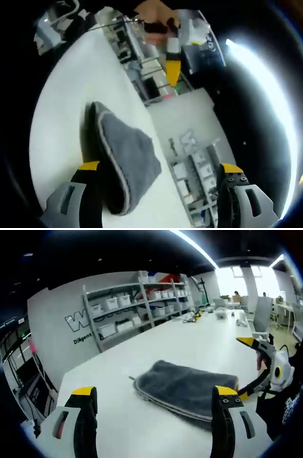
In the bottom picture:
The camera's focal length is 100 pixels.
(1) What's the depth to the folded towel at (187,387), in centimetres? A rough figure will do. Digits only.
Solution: 27
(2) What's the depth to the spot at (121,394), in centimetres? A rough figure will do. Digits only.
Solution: 36
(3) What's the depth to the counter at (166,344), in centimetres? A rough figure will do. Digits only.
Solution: 72
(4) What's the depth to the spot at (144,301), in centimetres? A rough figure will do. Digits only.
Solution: 270
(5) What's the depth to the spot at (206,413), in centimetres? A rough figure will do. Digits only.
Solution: 17
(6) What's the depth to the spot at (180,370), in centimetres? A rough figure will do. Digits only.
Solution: 35
